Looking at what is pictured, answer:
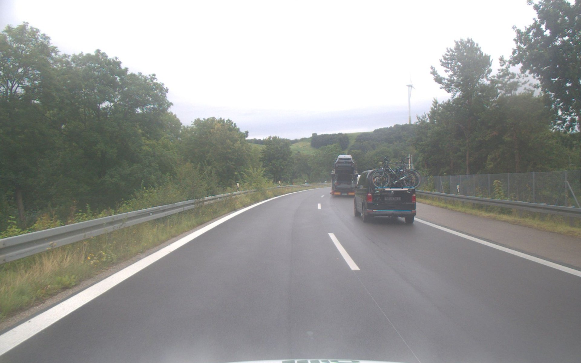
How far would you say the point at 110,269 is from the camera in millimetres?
8015

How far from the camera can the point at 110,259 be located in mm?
8436

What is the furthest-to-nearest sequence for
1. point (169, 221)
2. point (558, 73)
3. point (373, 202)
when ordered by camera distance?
point (558, 73) > point (373, 202) > point (169, 221)

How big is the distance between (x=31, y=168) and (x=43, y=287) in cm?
3207

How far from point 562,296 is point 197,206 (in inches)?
501

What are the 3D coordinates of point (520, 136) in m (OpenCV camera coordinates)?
(16.09, -2.86, 34.94)

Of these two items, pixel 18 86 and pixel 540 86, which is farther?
pixel 18 86

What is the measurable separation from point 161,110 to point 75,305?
35.8m

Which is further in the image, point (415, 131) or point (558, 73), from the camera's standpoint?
point (415, 131)

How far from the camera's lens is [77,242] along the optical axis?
846 centimetres

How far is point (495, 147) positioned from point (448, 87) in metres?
8.20

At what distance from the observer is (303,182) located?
79.8 m

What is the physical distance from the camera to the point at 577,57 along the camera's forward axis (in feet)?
78.7

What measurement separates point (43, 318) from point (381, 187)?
1228cm

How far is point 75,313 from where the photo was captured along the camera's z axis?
17.7 feet

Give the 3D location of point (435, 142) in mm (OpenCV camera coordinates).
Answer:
(16009, -3991, 55765)

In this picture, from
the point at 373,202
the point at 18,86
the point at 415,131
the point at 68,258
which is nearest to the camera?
the point at 68,258

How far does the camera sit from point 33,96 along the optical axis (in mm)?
35375

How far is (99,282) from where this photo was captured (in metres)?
6.93

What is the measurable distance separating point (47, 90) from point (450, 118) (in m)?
29.9

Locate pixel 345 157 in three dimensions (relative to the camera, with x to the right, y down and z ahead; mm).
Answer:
(4543, -1782, 43987)

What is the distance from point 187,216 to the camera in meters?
15.1
